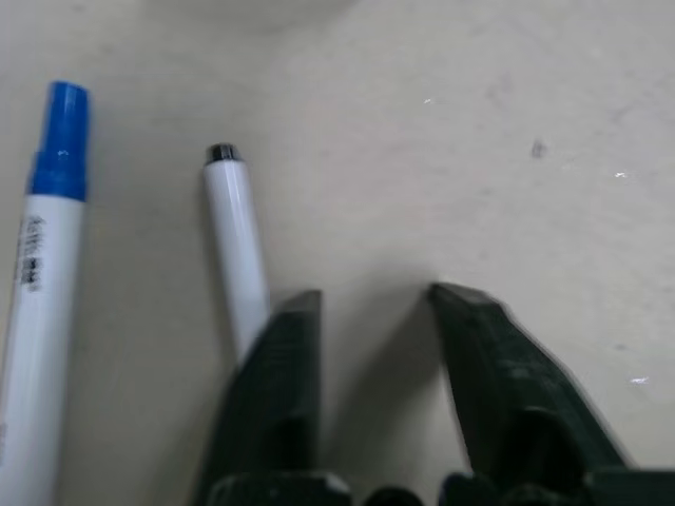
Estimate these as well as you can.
How far is point (x=483, y=181) from where the picture was taken?

0.112 m

How far back from the lens is point (x=295, y=173)?

0.110 m

the depth at point (x=304, y=200)?

0.110 m

Could you work out the distance between point (x=656, y=141) and point (x=505, y=265)?

0.054 m

Is it more than 0.07 m from the camera to point (x=656, y=141)?

Yes

What depth would a depth sensor at the camera report for point (x=500, y=279)?

0.109 m

depth of point (x=505, y=265)

0.110 m

